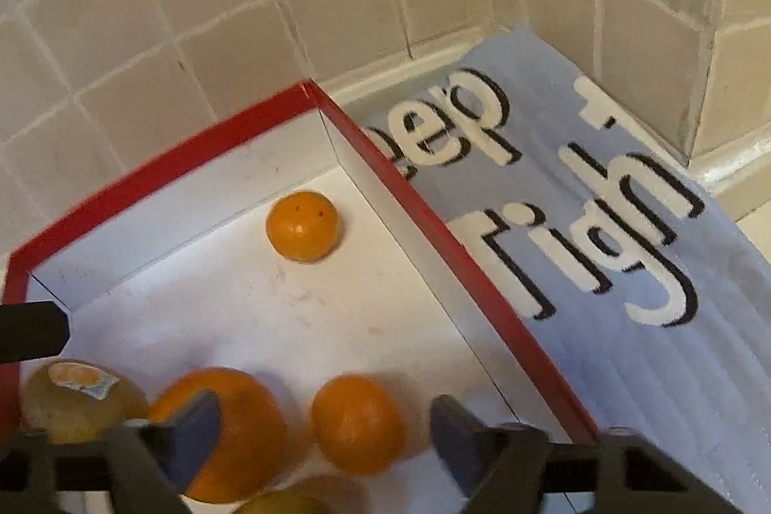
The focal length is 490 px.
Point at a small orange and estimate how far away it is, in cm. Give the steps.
Location: (302, 226)
Edge pixels: (271, 244), (337, 211)
Size in pixels = sqrt((337 - 271)**2 + (244 - 211)**2) = 74 px
Real size ~ 3.9 cm
Depth = focal length * real size / size in pixels = 490 * 3.9 / 74 = 25.8 cm
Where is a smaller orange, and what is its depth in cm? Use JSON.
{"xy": [357, 423], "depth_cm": 17.3}
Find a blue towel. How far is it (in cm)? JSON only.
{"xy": [685, 377], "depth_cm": 16.6}
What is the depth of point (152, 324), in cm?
27.6
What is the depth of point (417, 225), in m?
0.200
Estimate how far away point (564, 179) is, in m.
0.240
